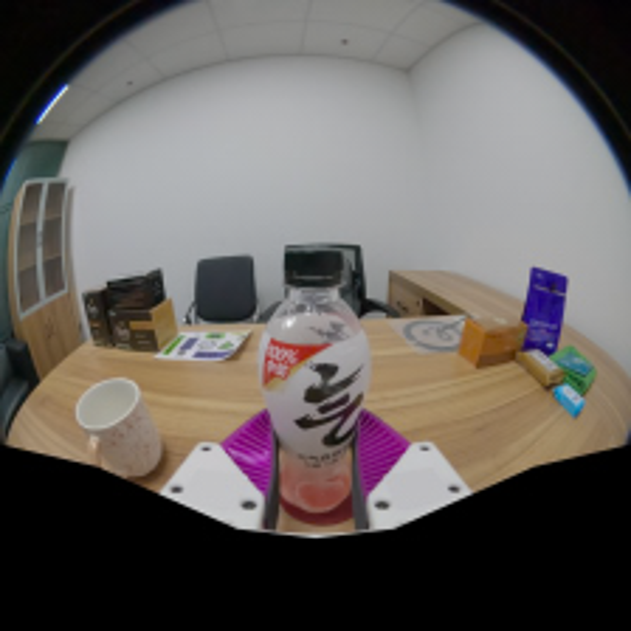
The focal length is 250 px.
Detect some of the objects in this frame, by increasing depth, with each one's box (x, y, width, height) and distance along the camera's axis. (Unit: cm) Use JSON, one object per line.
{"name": "orange-brown box", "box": [459, 318, 68, 51], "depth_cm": 36.0}
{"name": "black and brown box", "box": [107, 268, 59, 42], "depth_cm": 40.5}
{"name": "black and brown box", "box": [110, 299, 67, 53], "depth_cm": 42.7}
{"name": "wooden cabinet", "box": [389, 270, 79, 48], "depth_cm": 104.7}
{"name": "black office chair", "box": [259, 242, 141, 79], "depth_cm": 121.6}
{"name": "black office chair", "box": [183, 256, 76, 68], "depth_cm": 135.1}

